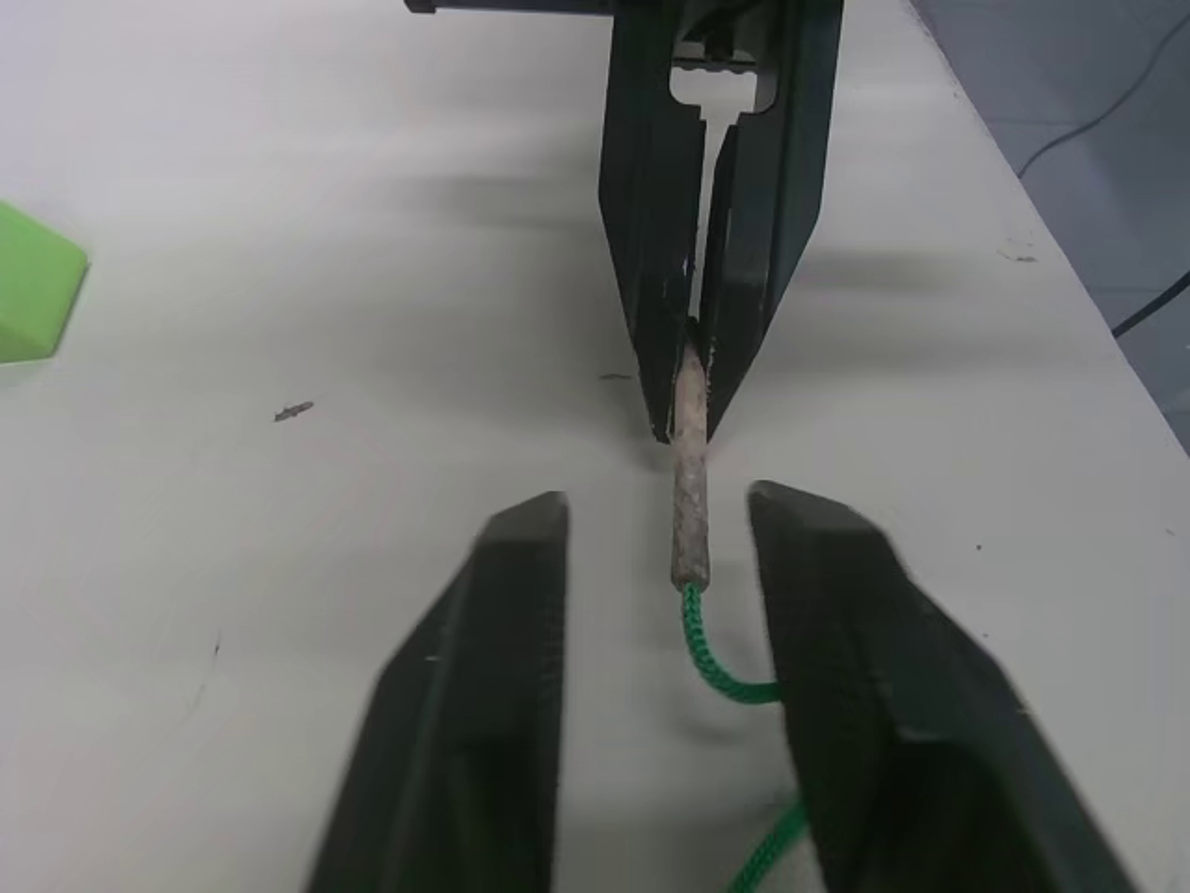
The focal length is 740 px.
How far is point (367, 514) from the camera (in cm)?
12.5
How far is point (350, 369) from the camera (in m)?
0.14
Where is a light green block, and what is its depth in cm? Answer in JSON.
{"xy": [43, 265], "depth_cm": 14.9}
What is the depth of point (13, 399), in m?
0.14
